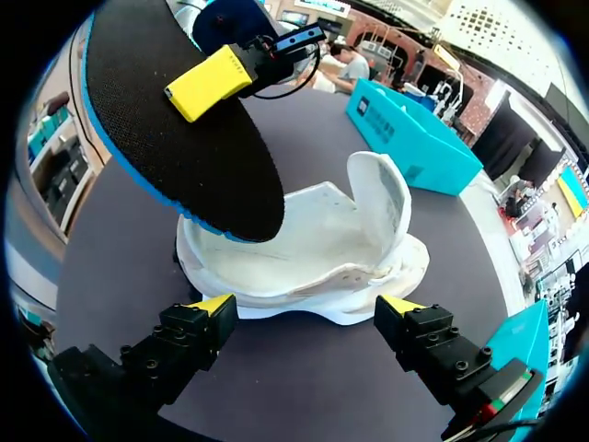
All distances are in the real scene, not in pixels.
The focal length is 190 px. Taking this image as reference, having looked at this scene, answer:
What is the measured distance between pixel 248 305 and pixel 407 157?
0.38 metres

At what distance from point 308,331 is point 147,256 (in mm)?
220

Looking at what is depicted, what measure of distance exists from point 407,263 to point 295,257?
5.11 inches

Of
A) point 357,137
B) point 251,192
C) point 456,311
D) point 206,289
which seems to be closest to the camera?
point 251,192

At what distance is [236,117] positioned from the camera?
0.310 ft

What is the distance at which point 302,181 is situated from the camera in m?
0.32

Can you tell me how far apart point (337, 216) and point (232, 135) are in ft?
0.36

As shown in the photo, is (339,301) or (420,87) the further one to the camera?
(420,87)

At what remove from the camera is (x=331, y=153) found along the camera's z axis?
0.39 meters

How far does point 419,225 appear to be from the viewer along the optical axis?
1.104 feet

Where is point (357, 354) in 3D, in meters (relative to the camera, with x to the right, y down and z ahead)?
(0.059, 0.149, 0.186)

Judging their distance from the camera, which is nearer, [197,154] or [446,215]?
[197,154]

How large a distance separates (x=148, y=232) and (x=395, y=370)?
37.4 centimetres

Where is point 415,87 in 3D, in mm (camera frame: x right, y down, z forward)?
(1943, -2487, 2406)

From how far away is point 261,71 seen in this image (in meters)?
0.12

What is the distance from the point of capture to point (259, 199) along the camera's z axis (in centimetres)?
10.0

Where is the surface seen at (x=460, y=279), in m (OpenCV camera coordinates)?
(0.308, 0.106, 0.289)

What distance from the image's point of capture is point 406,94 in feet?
8.18

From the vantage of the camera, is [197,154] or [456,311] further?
[456,311]

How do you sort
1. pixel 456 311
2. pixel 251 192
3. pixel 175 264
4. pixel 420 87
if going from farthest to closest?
1. pixel 420 87
2. pixel 456 311
3. pixel 175 264
4. pixel 251 192

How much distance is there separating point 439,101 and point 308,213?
6.05m

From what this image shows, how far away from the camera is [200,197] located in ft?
0.21

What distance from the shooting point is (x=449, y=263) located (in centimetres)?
30.3
